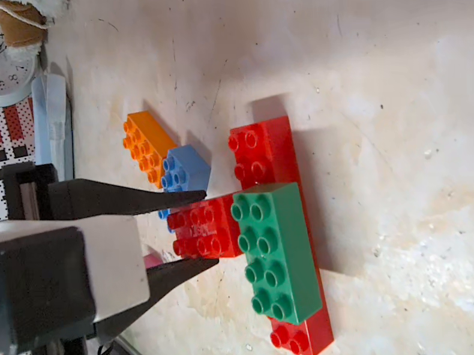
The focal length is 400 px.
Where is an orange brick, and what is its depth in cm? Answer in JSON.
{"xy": [146, 146], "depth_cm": 33.6}
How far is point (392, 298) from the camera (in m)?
0.201
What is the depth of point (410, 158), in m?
0.177
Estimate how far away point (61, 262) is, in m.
0.128
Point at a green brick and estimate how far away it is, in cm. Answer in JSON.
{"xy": [278, 252], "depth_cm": 20.7}
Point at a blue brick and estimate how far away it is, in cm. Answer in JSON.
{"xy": [182, 168], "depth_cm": 30.0}
